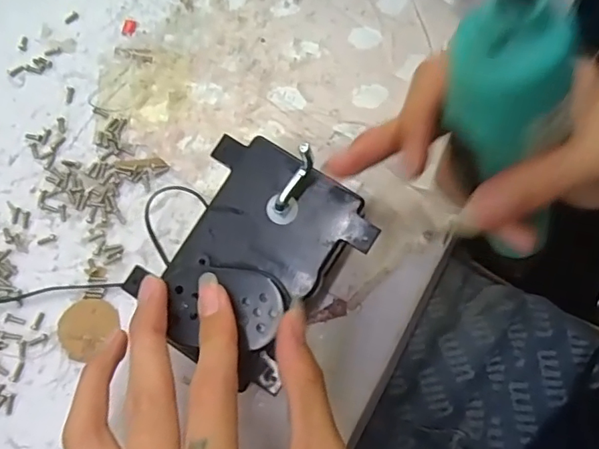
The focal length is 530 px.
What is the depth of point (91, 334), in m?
0.256
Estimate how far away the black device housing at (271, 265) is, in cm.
22.7
